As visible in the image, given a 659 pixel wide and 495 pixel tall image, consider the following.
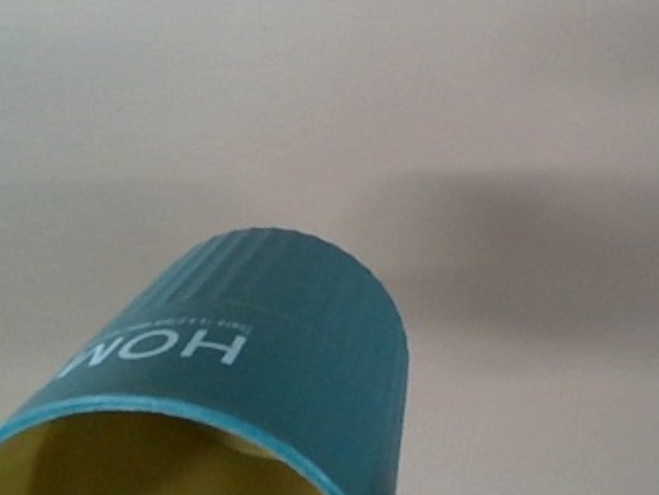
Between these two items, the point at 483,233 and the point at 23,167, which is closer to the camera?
the point at 483,233

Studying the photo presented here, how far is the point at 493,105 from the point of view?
32.0cm

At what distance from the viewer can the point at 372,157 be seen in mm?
341

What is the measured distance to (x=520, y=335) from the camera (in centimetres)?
35.8

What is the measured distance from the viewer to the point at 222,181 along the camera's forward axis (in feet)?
1.188

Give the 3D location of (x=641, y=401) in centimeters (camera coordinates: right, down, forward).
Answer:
(14.7, 7.3, 35.7)

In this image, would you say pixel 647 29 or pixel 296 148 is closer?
pixel 647 29

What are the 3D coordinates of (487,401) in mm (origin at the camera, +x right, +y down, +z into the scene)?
(77, 74, 377)

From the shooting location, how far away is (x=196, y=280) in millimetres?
172

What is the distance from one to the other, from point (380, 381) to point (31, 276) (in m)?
0.284

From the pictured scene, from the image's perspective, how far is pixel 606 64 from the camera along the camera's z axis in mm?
302

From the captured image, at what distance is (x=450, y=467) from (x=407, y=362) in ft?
0.724

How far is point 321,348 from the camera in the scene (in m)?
0.157

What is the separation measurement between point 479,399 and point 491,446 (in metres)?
0.028

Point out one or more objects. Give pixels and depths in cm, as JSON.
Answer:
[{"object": "cup", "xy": [206, 415], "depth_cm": 12.8}]

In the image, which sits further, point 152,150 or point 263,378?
point 152,150

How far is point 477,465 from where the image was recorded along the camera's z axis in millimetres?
393

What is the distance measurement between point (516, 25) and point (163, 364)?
223 mm
